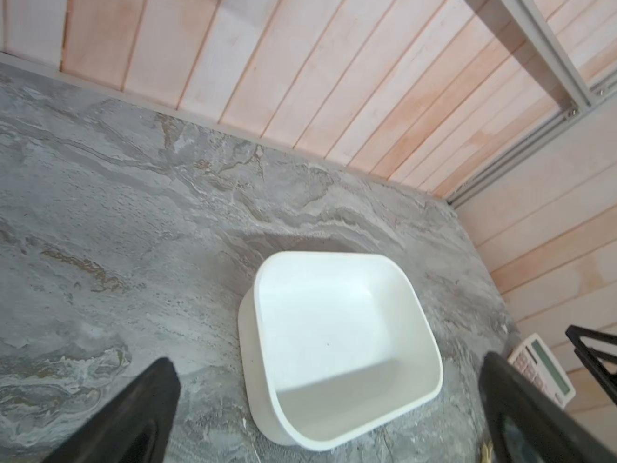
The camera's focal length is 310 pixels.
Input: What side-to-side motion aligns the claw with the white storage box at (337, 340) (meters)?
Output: right 0.012 meters
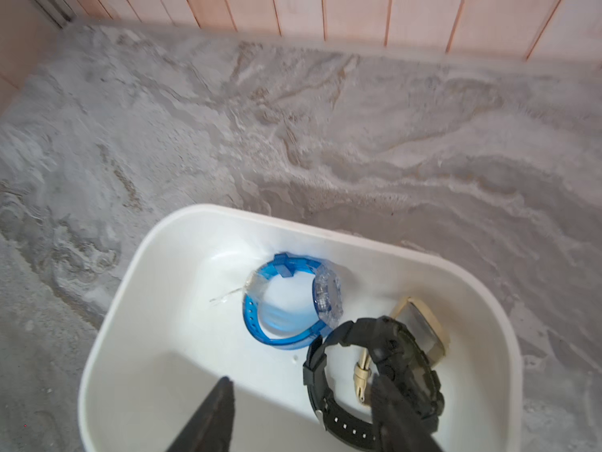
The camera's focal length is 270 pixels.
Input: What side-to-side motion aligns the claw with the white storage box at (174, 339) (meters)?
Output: left 0.110 meters
